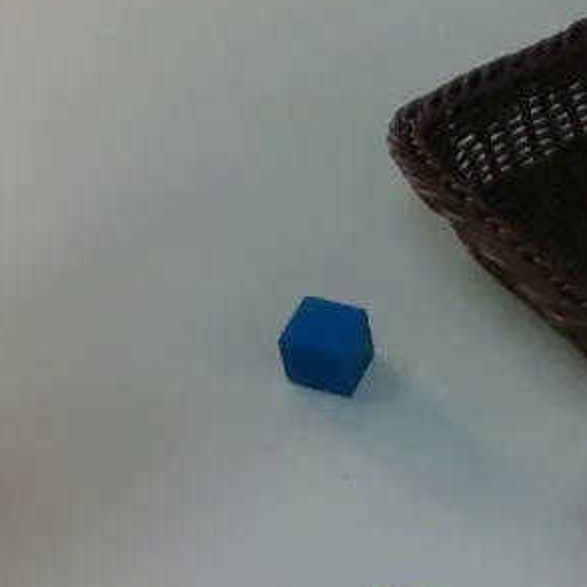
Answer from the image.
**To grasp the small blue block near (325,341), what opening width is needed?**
4.0 cm

